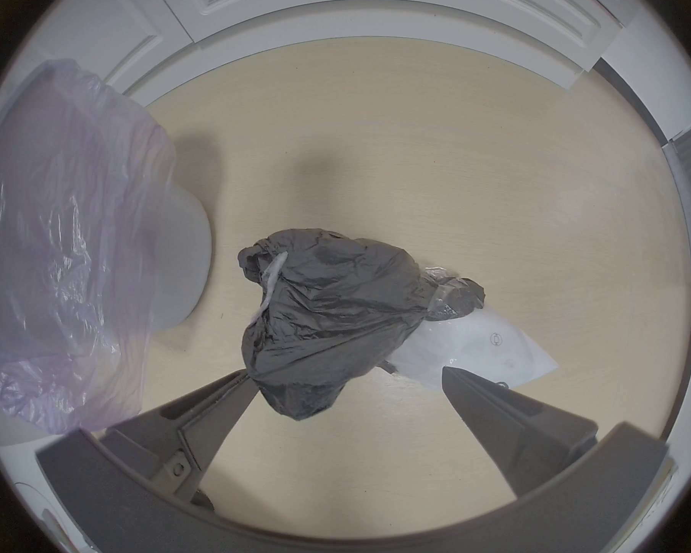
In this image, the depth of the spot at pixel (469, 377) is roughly 7 cm.
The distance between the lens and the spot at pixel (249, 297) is 20 cm.
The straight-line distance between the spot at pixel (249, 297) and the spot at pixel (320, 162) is 16 cm.
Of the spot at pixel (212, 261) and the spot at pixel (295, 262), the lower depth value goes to the spot at pixel (295, 262).
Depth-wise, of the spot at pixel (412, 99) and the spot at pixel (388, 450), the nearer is the spot at pixel (388, 450).
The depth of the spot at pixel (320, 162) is 20 cm.
